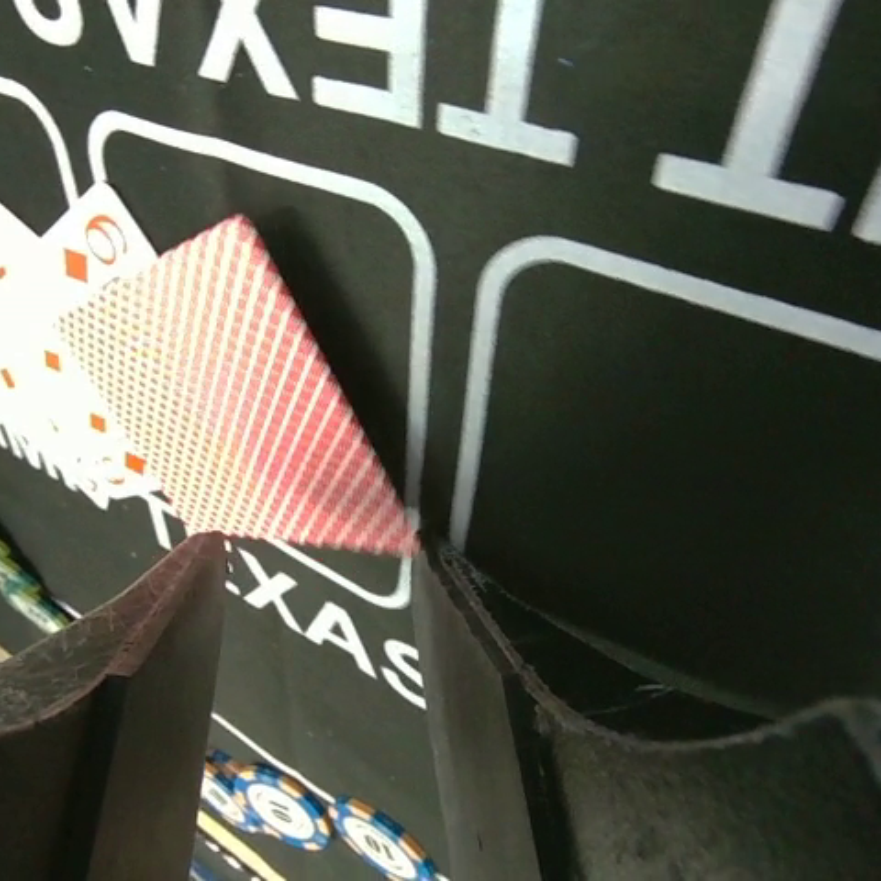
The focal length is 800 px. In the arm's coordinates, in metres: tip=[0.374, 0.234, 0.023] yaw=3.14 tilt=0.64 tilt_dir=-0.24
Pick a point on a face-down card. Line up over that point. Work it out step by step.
Face-down card: pixel (239, 393)
Going straight down, the gripper lands at: (353, 549)
Gap right in the picture ~ -0.025 m
Gap up in the picture ~ 0.028 m
Picture right, in the arm's axes = (cos(yaw), sin(yaw)) = (cos(3.14), sin(3.14)) = (-1.000, 0.002)
Picture up, in the arm's axes = (-sin(yaw), cos(yaw)) = (-0.002, -1.000)
Move = gap right * picture right + gap up * picture up = -0.025 * (-1.000, 0.002) + 0.028 * (-0.002, -1.000) = (0.025, -0.028) m
New position = tip + move = (0.374, 0.234) + (0.025, -0.028) = (0.399, 0.206) m
Length of the move = sqrt(0.025**2 + (-0.028)**2) = 0.038 m
Lined up before moving (within 0.02 m)? 0.038 >= 0.02, so no
